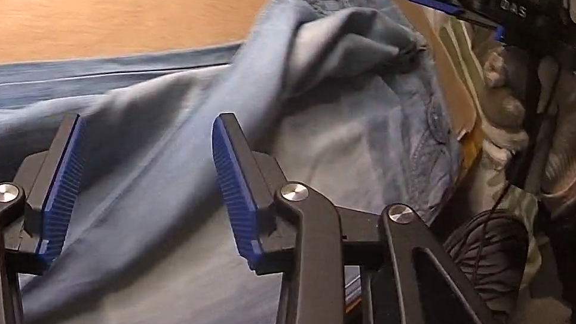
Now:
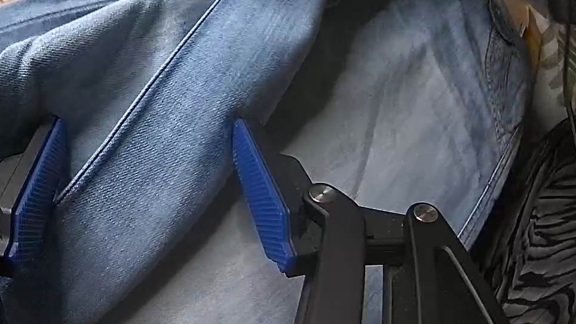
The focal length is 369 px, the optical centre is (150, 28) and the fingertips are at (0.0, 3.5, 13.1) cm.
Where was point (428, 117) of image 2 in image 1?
[353, 183]
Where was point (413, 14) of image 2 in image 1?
[359, 109]
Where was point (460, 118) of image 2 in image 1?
[379, 190]
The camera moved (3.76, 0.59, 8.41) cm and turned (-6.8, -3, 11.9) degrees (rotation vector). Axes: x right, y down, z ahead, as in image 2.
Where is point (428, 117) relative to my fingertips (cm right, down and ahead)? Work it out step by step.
Match in image 1: (353, 183)
Lens distortion: too large to triangulate
Depth ≈ 15.9 cm
Right of the camera ≈ 15.7 cm
Down from the camera ≈ 5.0 cm
Offset = (right, down, depth) - fingertips = (15.7, 5.0, 15.9) - (0.0, 3.5, 13.1) = (15.7, 1.5, 2.8) cm
Would closing now pinch that exact spot? no
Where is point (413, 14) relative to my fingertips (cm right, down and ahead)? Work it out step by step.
Match in image 1: (359, 109)
Lens distortion: too large to triangulate
Depth ≈ 19.8 cm
Right of the camera ≈ 17.4 cm
Down from the camera ≈ -1.0 cm
Offset = (right, down, depth) - fingertips = (17.4, -1.0, 19.8) - (0.0, 3.5, 13.1) = (17.4, -4.5, 6.7) cm
Would closing now pinch that exact spot? no
